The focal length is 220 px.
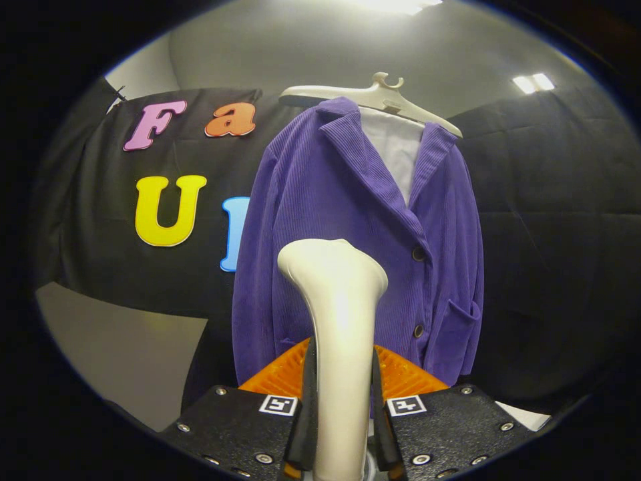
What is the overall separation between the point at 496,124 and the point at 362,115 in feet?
2.52

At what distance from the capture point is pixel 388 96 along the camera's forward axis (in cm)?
31.9

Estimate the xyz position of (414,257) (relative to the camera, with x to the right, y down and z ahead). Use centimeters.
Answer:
(12.3, 2.5, 26.7)

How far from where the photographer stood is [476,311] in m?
0.28

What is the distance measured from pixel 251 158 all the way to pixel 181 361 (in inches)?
32.94

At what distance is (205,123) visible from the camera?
72.6 centimetres

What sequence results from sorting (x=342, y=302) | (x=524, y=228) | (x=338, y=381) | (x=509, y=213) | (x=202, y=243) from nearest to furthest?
(x=338, y=381), (x=342, y=302), (x=524, y=228), (x=509, y=213), (x=202, y=243)

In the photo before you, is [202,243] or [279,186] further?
[202,243]

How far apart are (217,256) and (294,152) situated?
63.2cm

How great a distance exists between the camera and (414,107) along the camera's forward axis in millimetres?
331

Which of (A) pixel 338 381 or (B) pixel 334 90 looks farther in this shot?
(B) pixel 334 90

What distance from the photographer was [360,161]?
253 mm

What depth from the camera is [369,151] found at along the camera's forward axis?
0.873 ft

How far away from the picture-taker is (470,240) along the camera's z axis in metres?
0.31

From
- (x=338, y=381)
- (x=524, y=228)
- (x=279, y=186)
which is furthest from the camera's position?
(x=524, y=228)

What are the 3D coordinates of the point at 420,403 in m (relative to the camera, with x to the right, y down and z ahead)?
(0.036, 0.072, 0.054)

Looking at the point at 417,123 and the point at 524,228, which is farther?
the point at 524,228

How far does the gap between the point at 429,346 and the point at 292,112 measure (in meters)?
1.13

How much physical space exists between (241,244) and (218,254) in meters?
0.56

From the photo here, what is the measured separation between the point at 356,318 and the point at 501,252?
0.73 meters

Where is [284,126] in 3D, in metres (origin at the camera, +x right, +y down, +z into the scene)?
(-0.179, -0.596, 0.868)

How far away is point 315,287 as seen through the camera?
0.14 m

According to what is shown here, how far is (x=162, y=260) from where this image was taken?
66.3 cm
